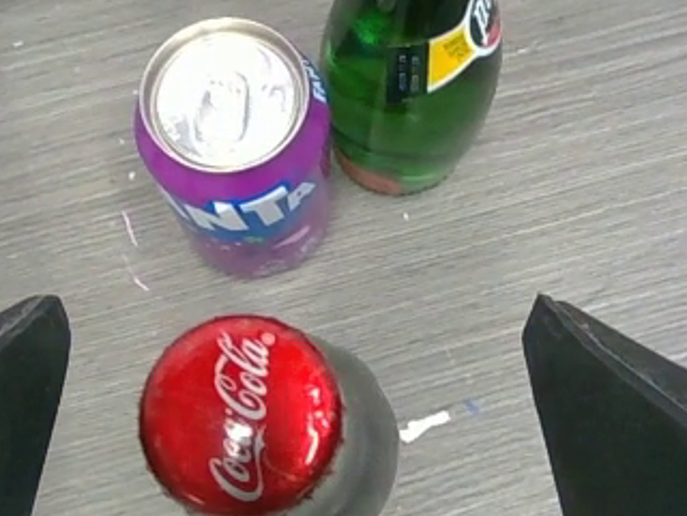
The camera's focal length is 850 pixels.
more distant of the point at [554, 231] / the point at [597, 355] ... the point at [554, 231]
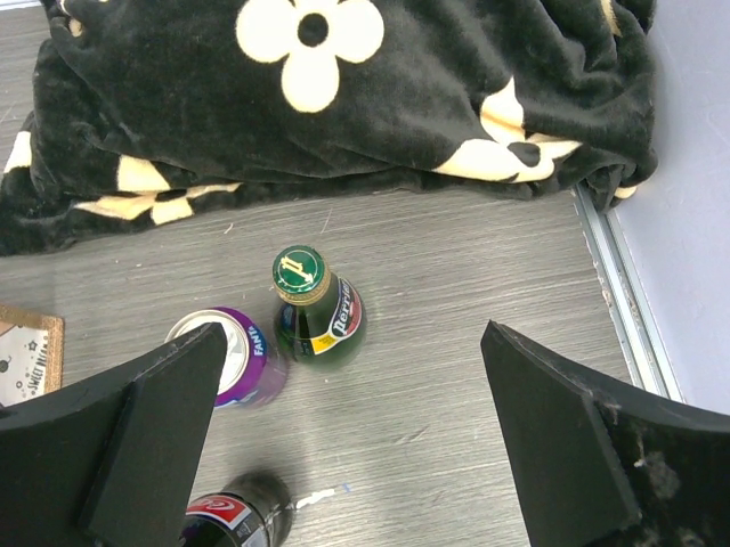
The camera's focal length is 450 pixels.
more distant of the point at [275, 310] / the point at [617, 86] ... the point at [617, 86]
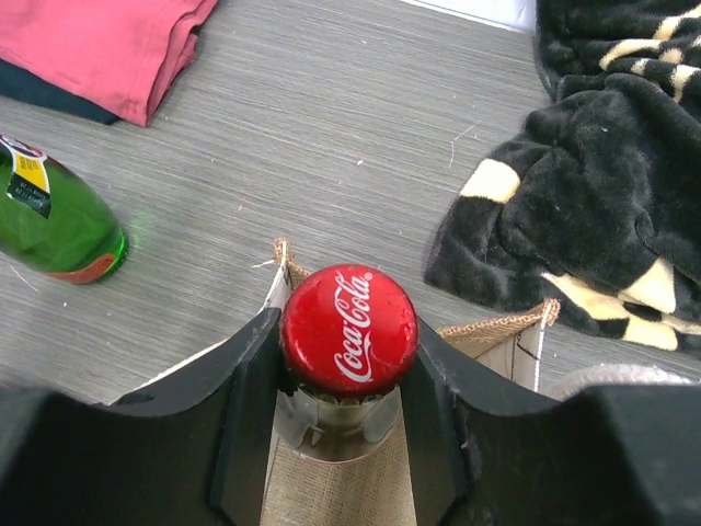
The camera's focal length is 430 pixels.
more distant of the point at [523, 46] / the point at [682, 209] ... the point at [523, 46]
